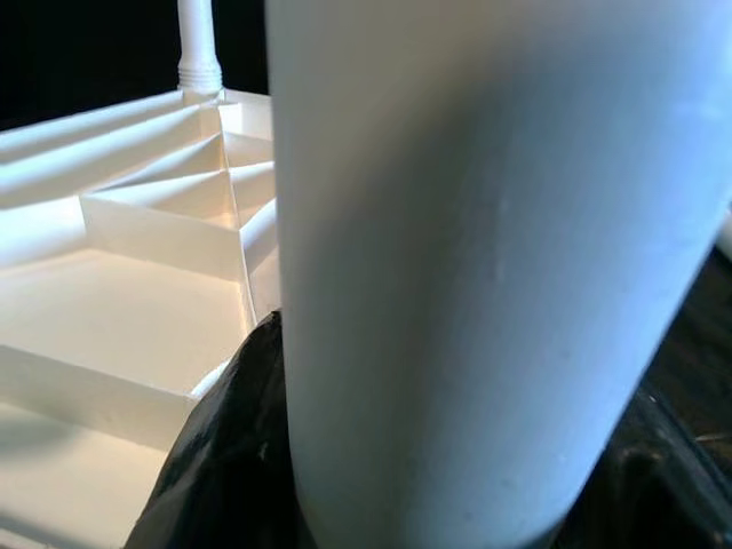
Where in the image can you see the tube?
(482,263)

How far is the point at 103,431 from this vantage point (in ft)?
0.566

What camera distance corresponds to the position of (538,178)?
45 mm

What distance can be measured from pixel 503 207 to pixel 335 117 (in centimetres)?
2.0

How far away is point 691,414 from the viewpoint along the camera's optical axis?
0.744 feet

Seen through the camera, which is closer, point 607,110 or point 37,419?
point 607,110

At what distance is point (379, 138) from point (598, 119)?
0.068 feet

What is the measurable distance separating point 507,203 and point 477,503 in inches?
1.35

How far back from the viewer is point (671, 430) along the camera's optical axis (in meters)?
0.060

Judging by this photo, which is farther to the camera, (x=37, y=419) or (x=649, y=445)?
(x=37, y=419)

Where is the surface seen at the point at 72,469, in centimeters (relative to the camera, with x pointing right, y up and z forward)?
(-10.0, -6.8, 15.7)

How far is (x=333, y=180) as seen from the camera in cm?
5.2

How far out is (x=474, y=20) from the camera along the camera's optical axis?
0.041m

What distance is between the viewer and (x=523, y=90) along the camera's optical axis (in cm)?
4.2

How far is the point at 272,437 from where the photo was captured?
0.059m

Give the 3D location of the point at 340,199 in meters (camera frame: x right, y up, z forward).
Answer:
(-0.003, 0.008, 0.052)

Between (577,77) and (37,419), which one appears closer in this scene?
(577,77)

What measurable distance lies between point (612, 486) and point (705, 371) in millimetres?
262
